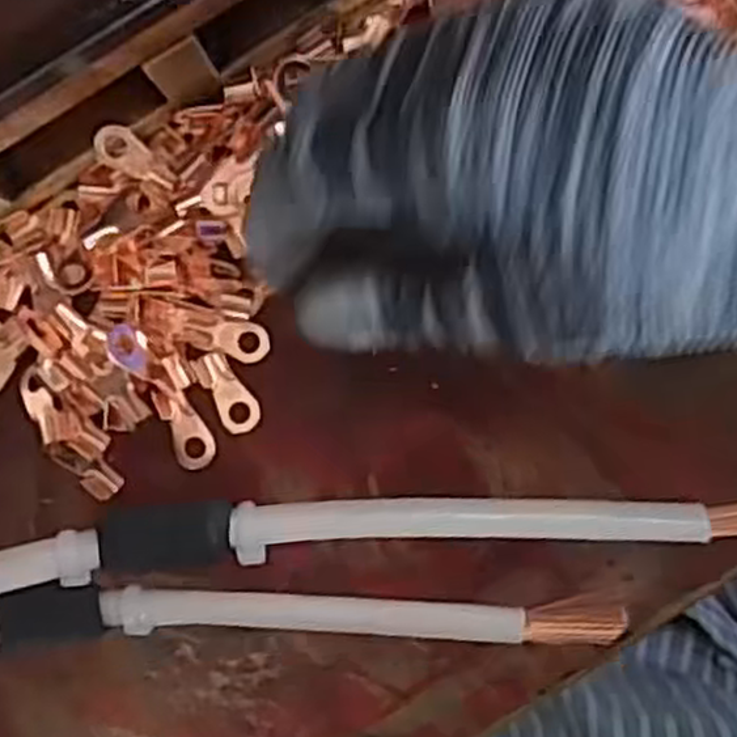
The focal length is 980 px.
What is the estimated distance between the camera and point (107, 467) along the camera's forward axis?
0.283 meters

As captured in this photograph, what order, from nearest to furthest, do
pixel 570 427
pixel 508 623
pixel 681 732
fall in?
pixel 508 623 → pixel 570 427 → pixel 681 732

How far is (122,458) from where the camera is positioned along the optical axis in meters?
0.284

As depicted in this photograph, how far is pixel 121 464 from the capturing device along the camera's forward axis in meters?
0.284

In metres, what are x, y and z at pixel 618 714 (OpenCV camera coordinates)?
(0.087, 0.121, 0.337)

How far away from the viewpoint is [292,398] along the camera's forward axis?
0.283 metres

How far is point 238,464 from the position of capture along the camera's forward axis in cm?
28.3

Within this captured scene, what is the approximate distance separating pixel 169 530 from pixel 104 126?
4.69 inches

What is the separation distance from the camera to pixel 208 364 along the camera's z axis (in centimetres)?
28.2

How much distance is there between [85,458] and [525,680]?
14.1 centimetres

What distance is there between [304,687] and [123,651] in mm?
54

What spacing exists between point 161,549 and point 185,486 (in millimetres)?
69

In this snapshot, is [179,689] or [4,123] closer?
[4,123]

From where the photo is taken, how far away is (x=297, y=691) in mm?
283

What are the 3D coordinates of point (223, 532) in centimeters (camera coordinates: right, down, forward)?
(-3.2, 3.6, 21.7)

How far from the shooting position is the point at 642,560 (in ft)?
0.909

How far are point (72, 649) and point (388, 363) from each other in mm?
125

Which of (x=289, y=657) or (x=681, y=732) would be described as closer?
(x=289, y=657)

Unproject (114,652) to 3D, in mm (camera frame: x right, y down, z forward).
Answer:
(-74, 83, 285)

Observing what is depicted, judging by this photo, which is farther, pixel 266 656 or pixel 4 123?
pixel 266 656

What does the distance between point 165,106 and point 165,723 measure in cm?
17.6

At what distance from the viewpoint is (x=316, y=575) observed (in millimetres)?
281

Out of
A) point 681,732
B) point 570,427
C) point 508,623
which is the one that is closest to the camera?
point 508,623
